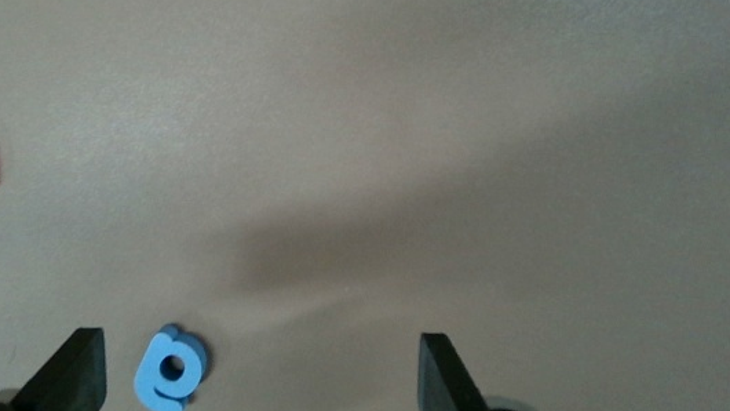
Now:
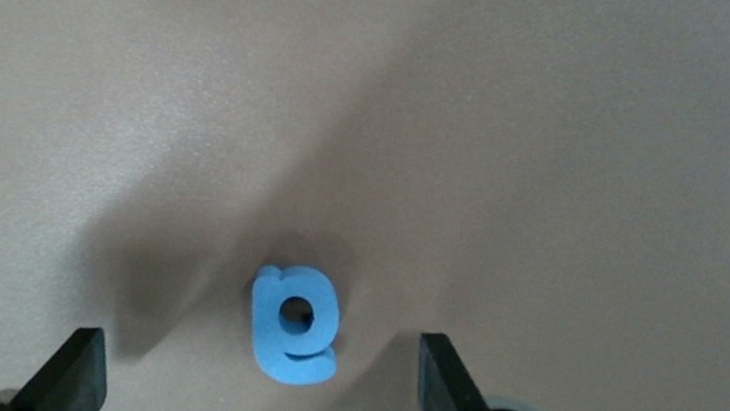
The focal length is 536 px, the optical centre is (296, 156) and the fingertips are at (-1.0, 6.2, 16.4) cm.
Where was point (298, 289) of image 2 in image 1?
[181, 352]
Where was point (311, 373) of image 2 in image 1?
[166, 409]
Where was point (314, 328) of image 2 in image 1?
[180, 381]
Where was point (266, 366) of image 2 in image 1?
[140, 393]
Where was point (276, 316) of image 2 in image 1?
[159, 363]
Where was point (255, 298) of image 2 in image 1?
[150, 345]
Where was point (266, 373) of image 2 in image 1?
[139, 398]
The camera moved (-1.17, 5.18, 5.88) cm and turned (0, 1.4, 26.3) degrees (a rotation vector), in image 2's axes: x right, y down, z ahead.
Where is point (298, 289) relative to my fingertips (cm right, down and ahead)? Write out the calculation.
In image 1: (181, 352)
Lens distortion: small
With the camera's turn undone = (181, 352) rotated by (0, -1.4, -26.3) degrees = (267, 386)
Parallax in y = 386 - 289 = 97 px
Pixels from centre = 386 - 156 = 230 px
Depth = (focal length × move down - pixels from centre × move ahead) / parallax = (536 × 5.18 - 230 × 5.88) / 97 = (2776.48 - 1352.4) / 97 = 1424.08 / 97 = 14.7 cm
Right of the camera = (x - centre x) × depth / focal length = (298 - 296) × 14.7 / 536 = 0.1 cm
Down from the camera = (y - centre y) × depth / focal length = (289 - 156) × 14.7 / 536 = 3.6 cm
Offset = (right, down, depth) - fingertips = (0.1, 3.6, 14.7) - (-1.0, 6.2, 16.4) = (1.1, -2.6, -1.7) cm
Would the fingertips close on that exact spot? no
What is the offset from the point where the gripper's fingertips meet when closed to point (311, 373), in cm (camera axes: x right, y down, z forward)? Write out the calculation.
In image 1: (166, 409)
Lens distortion: small
With the camera's turn undone = (166, 409) rotated by (0, -1.4, -26.3) degrees = (279, 444)
Parallax in y = 444 - 373 = 71 px
Pixels from centre = 444 - 156 = 288 px
Depth = (focal length × move down - pixels from centre × move ahead) / parallax = (536 × 5.18 - 288 × 5.88) / 71 = (2776.48 - 1693.44) / 71 = 1083.04 / 71 = 15.3 cm
Right of the camera = (x - centre x) × depth / focal length = (311 - 296) × 15.3 / 536 = 0.4 cm
Down from the camera = (y - centre y) × depth / focal length = (373 - 156) × 15.3 / 536 = 6.2 cm
Offset = (right, down, depth) - fingertips = (0.4, 6.2, 15.3) - (-1.0, 6.2, 16.4) = (1.4, 0.0, -1.1) cm
Would the fingertips close on that exact spot? yes
